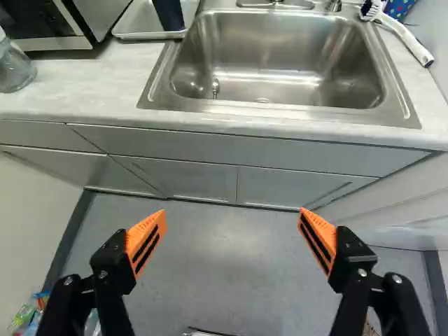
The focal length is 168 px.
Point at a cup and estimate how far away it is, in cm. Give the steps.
Pixel: (168, 13)
Opposite edges: (158, 17), (182, 12)
Size in pixels = √((182 - 158)² + (17 - 12)²) = 25 px
True size ≈ 7.0 cm
Depth = focal length · true size / size in pixels = 168 · 7.0 / 25 = 47.0 cm
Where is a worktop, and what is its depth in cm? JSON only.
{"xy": [80, 77], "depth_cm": 43.9}
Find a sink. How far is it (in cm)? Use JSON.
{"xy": [280, 55], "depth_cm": 64.5}
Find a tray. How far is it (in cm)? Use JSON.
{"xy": [139, 21], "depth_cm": 50.5}
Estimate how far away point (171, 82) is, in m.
0.43
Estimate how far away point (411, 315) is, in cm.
8.0
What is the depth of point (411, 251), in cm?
104.6
